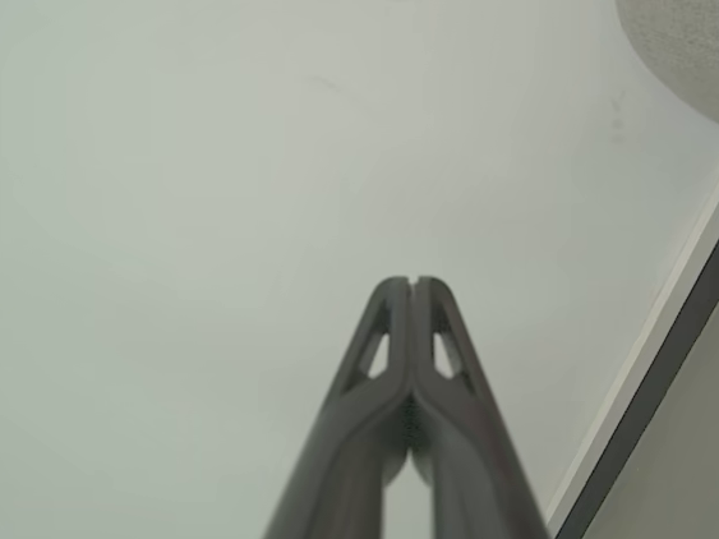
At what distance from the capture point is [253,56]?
21.21 inches

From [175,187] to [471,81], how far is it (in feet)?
0.945

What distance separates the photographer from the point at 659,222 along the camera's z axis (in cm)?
61.9

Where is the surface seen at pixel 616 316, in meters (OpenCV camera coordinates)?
(0.282, 0.052, 0.666)

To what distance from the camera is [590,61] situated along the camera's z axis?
0.546 meters

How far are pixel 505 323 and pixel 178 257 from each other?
34.3 cm

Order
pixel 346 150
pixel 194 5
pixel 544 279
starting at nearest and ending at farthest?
1. pixel 194 5
2. pixel 346 150
3. pixel 544 279

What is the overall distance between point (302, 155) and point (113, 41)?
180mm

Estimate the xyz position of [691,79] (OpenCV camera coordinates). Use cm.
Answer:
(18.2, -10.5, 32.3)

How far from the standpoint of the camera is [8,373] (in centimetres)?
67.2

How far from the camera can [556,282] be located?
0.646 metres

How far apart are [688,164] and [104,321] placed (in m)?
0.608

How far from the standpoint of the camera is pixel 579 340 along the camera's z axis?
679mm

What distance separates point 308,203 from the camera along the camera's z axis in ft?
1.966

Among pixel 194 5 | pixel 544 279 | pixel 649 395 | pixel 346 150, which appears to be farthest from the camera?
pixel 649 395

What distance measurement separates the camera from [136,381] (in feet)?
2.237

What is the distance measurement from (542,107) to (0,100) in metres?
0.475

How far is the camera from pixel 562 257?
63.2 cm

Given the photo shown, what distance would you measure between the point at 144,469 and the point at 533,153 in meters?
0.554

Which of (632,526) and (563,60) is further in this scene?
(632,526)

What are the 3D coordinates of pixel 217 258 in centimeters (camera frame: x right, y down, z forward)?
(-13.9, -1.1, 62.2)

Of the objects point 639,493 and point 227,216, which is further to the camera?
point 639,493
